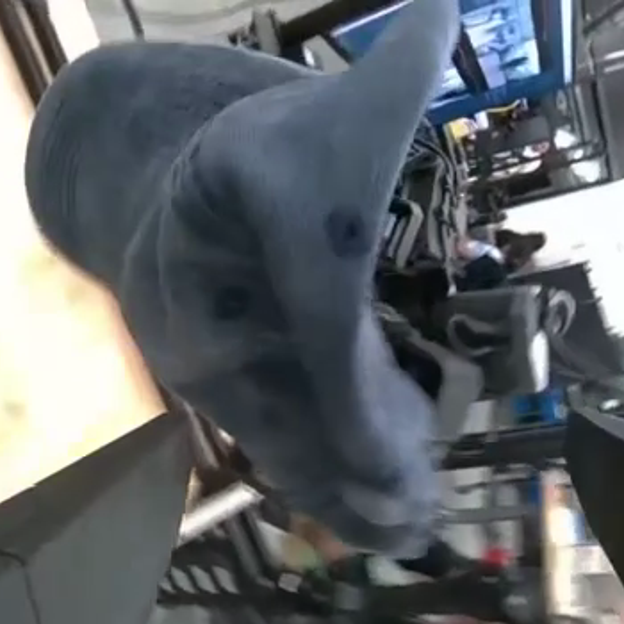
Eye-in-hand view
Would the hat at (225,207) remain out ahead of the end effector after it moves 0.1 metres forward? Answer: no
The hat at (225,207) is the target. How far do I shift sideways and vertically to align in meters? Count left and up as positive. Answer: +0.034, +0.034
